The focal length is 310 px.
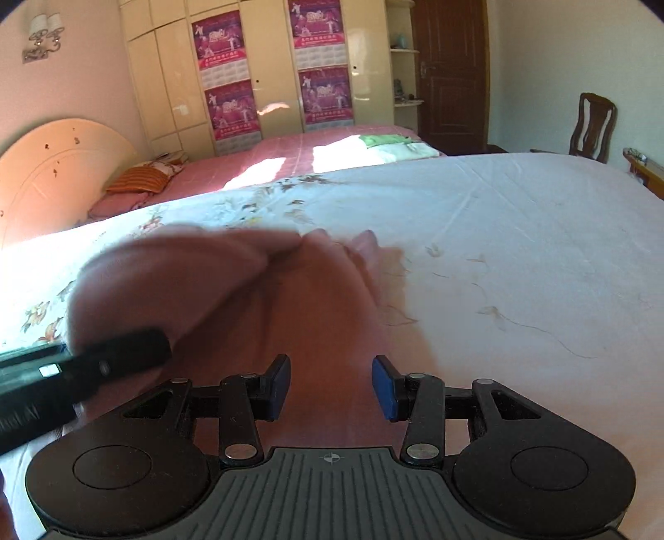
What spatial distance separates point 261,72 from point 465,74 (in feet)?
6.49

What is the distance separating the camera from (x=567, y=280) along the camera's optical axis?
23.4 cm

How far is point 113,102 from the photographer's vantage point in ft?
5.03

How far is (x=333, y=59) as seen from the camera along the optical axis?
6.271 feet

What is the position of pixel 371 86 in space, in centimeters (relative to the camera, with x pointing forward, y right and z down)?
(208.1, 31.6, -160.1)

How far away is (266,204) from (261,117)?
2.18 meters

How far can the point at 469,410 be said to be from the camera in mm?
82

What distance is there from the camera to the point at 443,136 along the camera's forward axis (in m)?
2.75

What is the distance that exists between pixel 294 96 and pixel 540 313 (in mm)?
2445

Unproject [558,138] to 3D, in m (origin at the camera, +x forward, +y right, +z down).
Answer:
(1.825, 1.868, -1.232)

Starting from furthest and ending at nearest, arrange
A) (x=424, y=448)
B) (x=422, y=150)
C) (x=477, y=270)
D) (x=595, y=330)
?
(x=422, y=150) > (x=477, y=270) > (x=595, y=330) > (x=424, y=448)

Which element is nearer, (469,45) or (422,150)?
(422,150)

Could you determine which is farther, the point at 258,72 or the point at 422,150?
the point at 258,72

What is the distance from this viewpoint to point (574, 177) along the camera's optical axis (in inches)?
15.12

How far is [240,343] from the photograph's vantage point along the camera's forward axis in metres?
0.19

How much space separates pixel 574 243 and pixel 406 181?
0.24 metres

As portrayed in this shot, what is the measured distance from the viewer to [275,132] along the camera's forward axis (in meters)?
2.25

